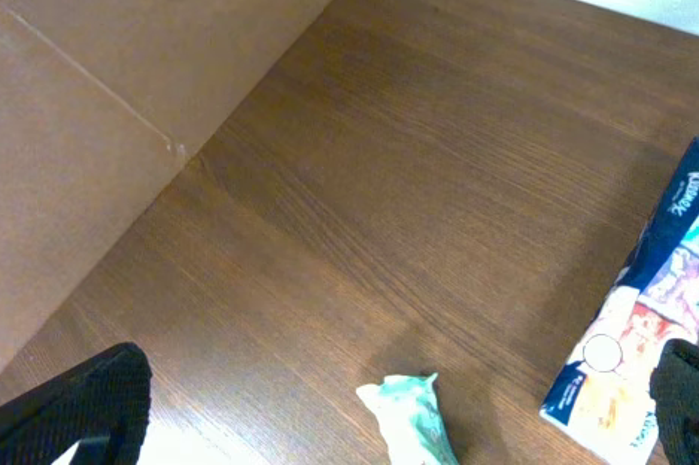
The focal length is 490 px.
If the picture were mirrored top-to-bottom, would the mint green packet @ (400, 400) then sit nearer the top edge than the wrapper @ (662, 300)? Yes
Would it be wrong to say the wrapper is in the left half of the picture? Yes
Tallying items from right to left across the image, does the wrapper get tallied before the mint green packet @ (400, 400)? Yes
